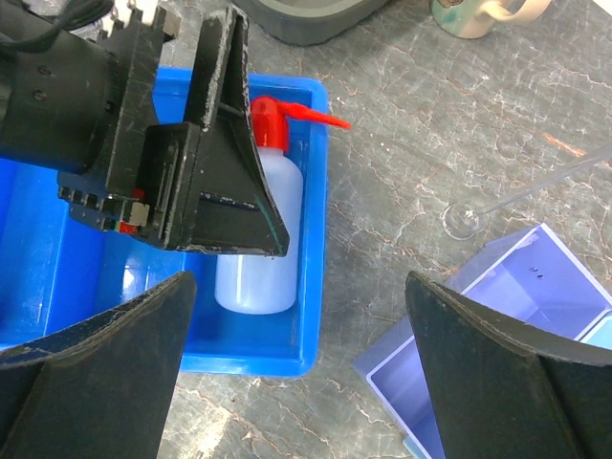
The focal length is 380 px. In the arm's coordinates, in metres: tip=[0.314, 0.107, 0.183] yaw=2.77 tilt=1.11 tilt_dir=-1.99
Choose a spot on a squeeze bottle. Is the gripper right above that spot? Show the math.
Squeeze bottle: pixel (253, 284)
Where the gripper would land: (288, 299)
Error right in the picture ≈ -0.023 m
Error up in the picture ≈ 0.010 m
Picture right, in the arm's axes = (cos(yaw), sin(yaw)) = (cos(2.77), sin(2.77)) = (-0.932, 0.363)
Picture up, in the arm's axes = (-sin(yaw), cos(yaw)) = (-0.363, -0.932)
Move = error right × picture right + error up × picture up = -0.023 × (-0.932, 0.363) + 0.010 × (-0.363, -0.932) = (0.018, -0.018) m
Target = tip + move = (0.314, 0.107) + (0.018, -0.018) = (0.332, 0.089) m
Length of the move = √(0.018² + (-0.018)²) = 0.025 m
Lined up (within 0.02 m)? 0.025 ≥ 0.02, so no
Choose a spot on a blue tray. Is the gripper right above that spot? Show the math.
Blue tray: pixel (67, 272)
Where the gripper would land: (288, 299)
Error right in the picture ≈ -0.154 m
Error up in the picture ≈ 0.020 m
Picture right, in the arm's axes = (cos(yaw), sin(yaw)) = (cos(2.77), sin(2.77)) = (-0.932, 0.363)
Picture up, in the arm's axes = (-sin(yaw), cos(yaw)) = (-0.363, -0.932)
Move = error right × picture right + error up × picture up = -0.154 × (-0.932, 0.363) + 0.020 × (-0.363, -0.932) = (0.136, -0.075) m
Target = tip + move = (0.314, 0.107) + (0.136, -0.075) = (0.450, 0.032) m
Length of the move = √(0.136² + (-0.075)²) = 0.155 m
Lined up (within 0.02 m)? 0.155 ≥ 0.02, so no
